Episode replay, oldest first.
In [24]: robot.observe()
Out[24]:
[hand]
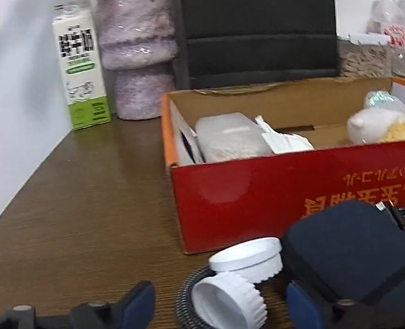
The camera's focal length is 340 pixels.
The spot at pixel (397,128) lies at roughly 28.5 cm from the camera.
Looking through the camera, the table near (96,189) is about 36.6 cm away.
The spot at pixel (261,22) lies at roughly 53.0 cm from the camera.
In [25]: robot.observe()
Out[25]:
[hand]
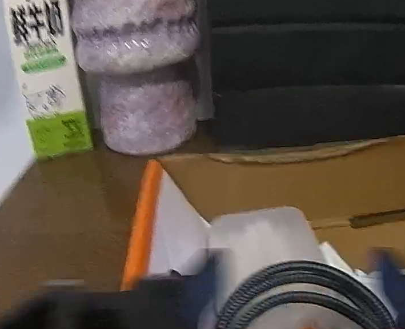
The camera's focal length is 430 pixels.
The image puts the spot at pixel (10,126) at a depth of 59.4 cm.
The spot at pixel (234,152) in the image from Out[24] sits 34.2 cm from the camera.
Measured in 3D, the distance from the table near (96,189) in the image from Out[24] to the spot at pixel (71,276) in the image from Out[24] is 14.1 cm.
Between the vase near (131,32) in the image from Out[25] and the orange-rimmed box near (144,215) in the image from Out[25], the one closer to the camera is the orange-rimmed box.
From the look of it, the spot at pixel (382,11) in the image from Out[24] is 58.2 cm from the camera.
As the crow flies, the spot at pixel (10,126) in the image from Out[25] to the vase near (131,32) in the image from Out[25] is 31.0 cm.
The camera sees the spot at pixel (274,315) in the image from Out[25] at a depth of 19.1 cm.
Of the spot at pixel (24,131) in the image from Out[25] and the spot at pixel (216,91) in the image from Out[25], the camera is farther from the spot at pixel (24,131) in the image from Out[25].
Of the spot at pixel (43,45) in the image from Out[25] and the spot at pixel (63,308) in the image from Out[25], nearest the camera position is the spot at pixel (63,308) in the image from Out[25].
